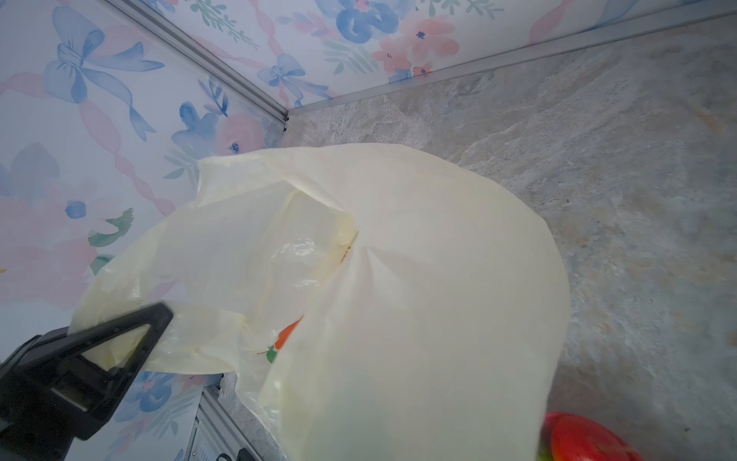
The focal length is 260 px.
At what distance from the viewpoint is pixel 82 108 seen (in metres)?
0.457

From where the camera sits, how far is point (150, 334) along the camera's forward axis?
0.670ft

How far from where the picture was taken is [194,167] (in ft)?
1.979

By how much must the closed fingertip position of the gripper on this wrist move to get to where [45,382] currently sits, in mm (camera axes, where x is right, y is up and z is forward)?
(-193, -41, 70)

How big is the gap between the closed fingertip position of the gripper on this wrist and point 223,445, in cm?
68.6

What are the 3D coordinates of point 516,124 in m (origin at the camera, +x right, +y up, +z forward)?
(0.227, 0.135, 0.349)

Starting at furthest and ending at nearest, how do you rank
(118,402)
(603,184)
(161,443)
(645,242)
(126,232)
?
(161,443) > (126,232) > (603,184) > (645,242) > (118,402)

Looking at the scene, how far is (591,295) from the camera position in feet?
0.890

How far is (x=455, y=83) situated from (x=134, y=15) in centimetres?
59.8

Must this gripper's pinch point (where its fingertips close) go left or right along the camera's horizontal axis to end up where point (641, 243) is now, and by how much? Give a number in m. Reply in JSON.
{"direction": "right", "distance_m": 0.294}

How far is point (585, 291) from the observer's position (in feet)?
0.900

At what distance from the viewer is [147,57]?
52.0 centimetres

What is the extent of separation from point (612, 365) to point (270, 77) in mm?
736

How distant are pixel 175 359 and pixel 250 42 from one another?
1.791 ft

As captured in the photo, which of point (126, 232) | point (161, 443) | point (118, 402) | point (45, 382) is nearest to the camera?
point (45, 382)

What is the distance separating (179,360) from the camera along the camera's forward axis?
0.225m

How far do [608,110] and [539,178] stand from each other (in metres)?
0.092

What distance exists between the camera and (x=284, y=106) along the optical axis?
71.8cm

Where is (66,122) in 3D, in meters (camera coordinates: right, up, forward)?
(-0.485, 0.176, 0.443)

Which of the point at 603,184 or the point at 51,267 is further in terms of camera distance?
the point at 51,267

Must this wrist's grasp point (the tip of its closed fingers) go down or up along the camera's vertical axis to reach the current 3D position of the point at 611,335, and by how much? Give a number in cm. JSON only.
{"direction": "down", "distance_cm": 4.7}

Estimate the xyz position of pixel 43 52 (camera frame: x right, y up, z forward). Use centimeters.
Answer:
(-49.6, 27.3, 41.9)

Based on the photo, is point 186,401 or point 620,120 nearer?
point 620,120

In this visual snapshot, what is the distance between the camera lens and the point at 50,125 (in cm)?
43.0

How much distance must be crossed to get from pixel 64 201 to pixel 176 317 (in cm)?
43.3

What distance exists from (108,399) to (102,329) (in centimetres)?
4.8

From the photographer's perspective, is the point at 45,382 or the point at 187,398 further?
the point at 187,398
